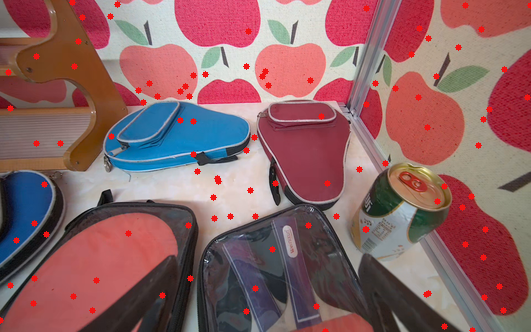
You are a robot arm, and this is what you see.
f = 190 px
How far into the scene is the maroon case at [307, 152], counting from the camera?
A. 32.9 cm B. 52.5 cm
A
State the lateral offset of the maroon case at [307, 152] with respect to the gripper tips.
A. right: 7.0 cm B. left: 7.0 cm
A
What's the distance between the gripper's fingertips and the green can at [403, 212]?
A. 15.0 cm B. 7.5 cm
A
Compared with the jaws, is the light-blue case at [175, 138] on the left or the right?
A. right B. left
B
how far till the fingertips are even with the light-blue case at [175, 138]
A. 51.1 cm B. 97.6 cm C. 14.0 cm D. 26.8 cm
D
